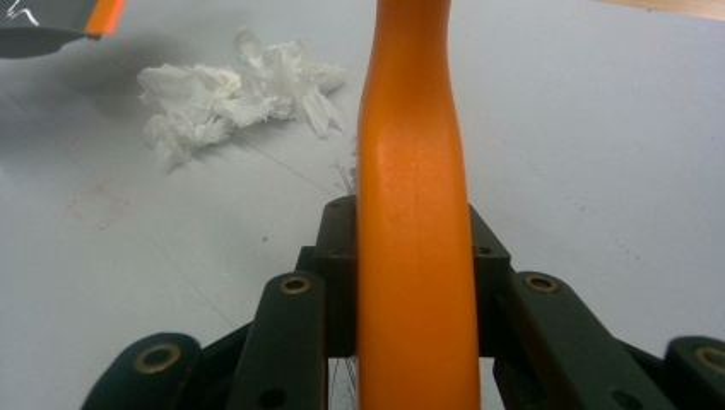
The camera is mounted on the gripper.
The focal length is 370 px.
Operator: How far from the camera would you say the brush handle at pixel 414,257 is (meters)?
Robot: Approximately 0.072 meters.
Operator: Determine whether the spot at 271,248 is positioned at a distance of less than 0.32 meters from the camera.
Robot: Yes.
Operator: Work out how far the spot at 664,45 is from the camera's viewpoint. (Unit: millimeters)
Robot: Approximately 283 millimeters.
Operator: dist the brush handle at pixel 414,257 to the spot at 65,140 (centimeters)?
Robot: Approximately 35.5 centimeters.
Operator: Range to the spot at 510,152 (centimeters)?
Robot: Approximately 23.5 centimeters.
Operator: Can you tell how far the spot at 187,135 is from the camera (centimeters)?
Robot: Approximately 26.6 centimeters.
